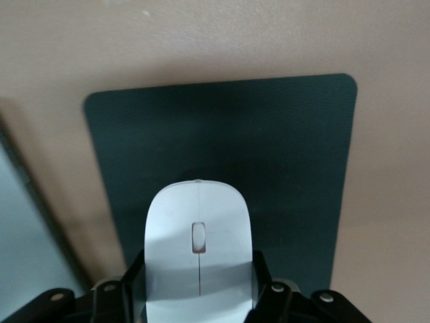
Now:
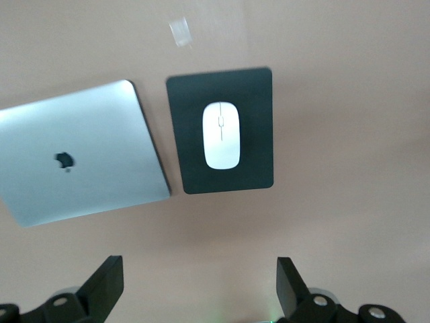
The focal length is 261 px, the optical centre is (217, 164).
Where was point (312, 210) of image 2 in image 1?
out of view
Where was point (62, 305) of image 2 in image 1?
on the gripper
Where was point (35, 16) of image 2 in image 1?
out of view
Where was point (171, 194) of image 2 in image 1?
out of view
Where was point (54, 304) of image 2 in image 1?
on the gripper
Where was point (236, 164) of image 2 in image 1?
hidden
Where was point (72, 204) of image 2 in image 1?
out of view
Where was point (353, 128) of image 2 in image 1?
out of view
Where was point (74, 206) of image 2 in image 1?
out of view
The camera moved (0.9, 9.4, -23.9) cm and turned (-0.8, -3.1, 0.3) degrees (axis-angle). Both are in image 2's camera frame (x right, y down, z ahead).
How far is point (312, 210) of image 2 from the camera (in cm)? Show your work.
Match in image 1: out of view, so can't triangulate
Depth by eye ≈ 49.2 cm
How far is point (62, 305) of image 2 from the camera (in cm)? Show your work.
Match in image 1: it moves with the camera, so can't triangulate
Depth by eye ≈ 10.2 cm
